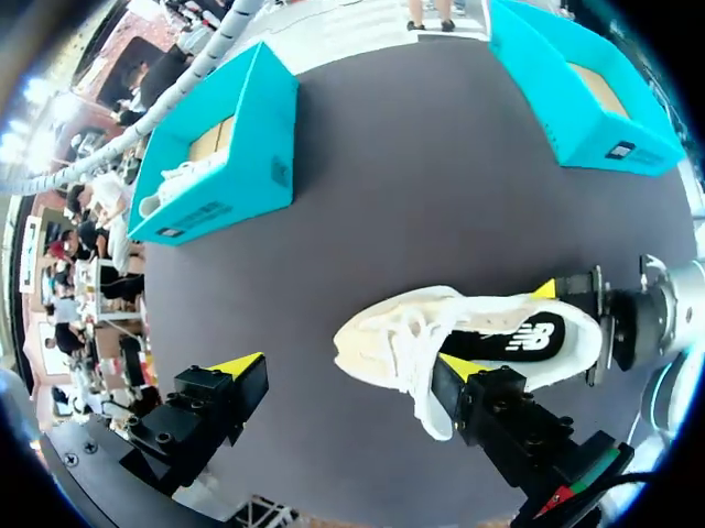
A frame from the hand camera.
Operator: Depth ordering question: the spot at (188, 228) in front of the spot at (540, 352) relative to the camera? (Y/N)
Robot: N
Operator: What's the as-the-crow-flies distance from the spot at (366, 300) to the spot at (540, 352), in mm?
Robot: 225 millimetres
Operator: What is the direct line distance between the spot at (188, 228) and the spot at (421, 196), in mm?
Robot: 397 millimetres
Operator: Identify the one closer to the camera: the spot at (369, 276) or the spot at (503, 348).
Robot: the spot at (503, 348)
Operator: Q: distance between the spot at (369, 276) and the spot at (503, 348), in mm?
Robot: 184 millimetres
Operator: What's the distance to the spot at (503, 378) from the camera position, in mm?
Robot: 67 millimetres
